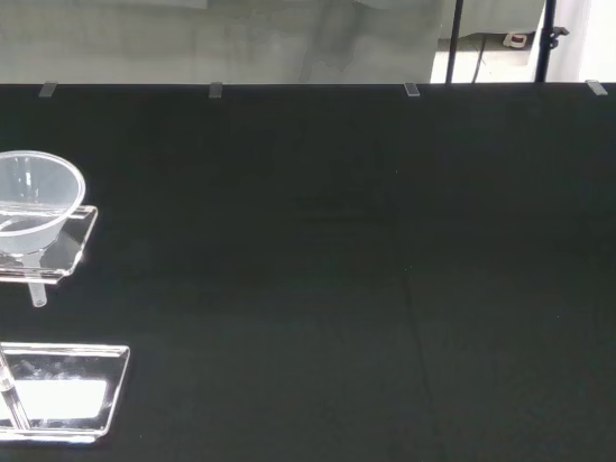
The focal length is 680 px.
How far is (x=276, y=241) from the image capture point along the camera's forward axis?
0.763 meters

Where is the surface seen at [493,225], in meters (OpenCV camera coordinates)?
(0.214, -0.006, 0.801)

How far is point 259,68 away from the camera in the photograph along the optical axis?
1.407 m

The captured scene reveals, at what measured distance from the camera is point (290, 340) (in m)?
0.651

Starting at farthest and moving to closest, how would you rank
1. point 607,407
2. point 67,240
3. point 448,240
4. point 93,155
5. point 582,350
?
1. point 93,155
2. point 448,240
3. point 582,350
4. point 607,407
5. point 67,240

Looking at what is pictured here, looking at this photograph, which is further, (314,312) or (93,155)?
(93,155)

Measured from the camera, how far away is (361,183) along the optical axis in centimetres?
85.7

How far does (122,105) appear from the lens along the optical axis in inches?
38.58

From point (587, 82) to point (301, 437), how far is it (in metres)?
0.788

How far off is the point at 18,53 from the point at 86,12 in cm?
16.6

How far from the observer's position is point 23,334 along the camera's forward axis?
644 millimetres

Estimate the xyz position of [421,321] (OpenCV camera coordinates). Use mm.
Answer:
(112, 89, 678)

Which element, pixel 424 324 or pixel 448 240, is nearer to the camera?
pixel 424 324

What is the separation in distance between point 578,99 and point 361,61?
50.0cm

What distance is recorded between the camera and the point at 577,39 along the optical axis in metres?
1.501

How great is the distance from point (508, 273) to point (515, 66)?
1.751 m

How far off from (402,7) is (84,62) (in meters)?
0.633

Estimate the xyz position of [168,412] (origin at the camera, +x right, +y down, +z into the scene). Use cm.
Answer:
(-11.9, 15.5, 58.3)

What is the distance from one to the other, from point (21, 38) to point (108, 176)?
642mm

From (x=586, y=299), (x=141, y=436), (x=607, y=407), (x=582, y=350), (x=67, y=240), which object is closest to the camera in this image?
(x=67, y=240)

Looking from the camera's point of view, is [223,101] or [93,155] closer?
[93,155]

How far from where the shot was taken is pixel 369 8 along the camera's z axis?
1.341 metres

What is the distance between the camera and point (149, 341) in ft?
2.112
